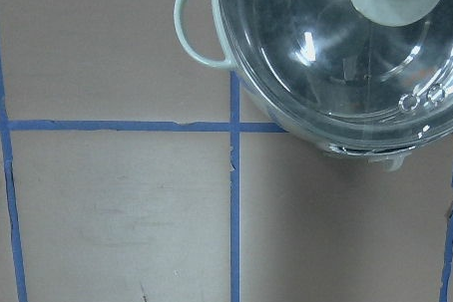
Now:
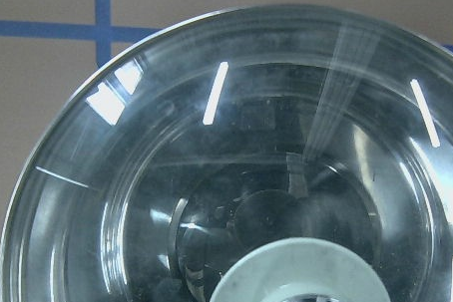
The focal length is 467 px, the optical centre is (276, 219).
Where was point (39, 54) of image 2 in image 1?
out of view
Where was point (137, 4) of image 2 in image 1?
out of view
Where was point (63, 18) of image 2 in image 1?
out of view
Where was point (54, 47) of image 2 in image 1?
out of view
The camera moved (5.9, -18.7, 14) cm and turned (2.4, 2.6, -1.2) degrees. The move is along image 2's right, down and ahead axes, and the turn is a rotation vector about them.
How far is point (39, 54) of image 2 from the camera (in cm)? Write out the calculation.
Match in image 1: out of view, so can't triangulate
Depth by eye ~ 30.0 cm
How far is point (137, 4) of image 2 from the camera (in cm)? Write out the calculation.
Match in image 1: out of view, so can't triangulate
Depth by eye ~ 29.8 cm
